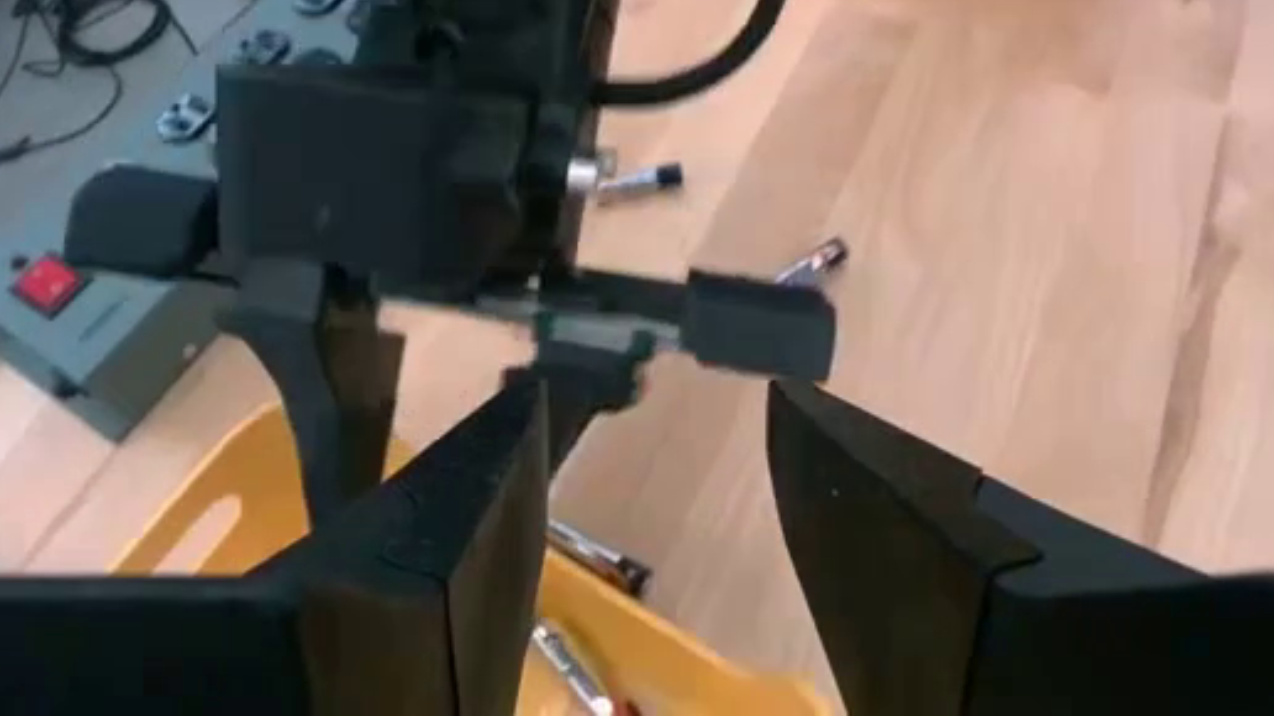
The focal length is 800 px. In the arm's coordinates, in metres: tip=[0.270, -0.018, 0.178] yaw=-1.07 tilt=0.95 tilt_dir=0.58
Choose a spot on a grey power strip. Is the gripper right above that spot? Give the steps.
Grey power strip: at (102, 349)
Where the gripper would land: (678, 625)
Error right in the picture ~ -0.227 m
Error up in the picture ~ 0.114 m
Picture right, in the arm's axes = (cos(yaw), sin(yaw)) = (cos(-1.07), sin(-1.07)) = (0.480, -0.877)
Picture up, in the arm's axes = (-sin(yaw), cos(yaw)) = (0.877, 0.480)
Move = error right * picture right + error up * picture up = -0.227 * (0.480, -0.877) + 0.114 * (0.877, 0.480) = (-0.009, 0.254) m
Target = tip + move = (0.270, -0.018) + (-0.009, 0.254) = (0.261, 0.236) m
Length of the move = sqrt((-0.009)**2 + 0.254**2) = 0.254 m
Lined up (within 0.02 m)? 0.254 >= 0.02, so no
